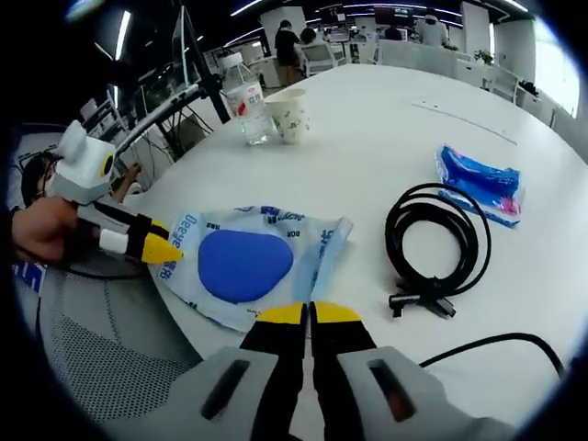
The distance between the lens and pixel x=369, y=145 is 26.4 cm.
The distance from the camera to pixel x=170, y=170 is 38.8 cm.
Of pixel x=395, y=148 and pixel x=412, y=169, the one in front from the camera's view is pixel x=412, y=169.
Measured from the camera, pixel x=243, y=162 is 30.8 cm away.
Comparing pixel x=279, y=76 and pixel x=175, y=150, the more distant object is pixel x=279, y=76.
